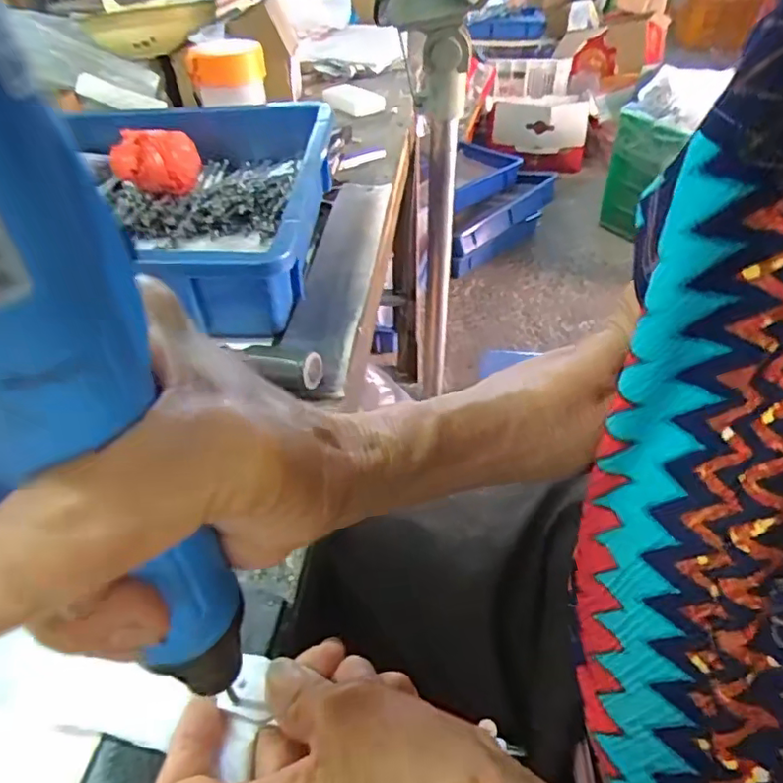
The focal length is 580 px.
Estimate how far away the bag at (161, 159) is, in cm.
53.5
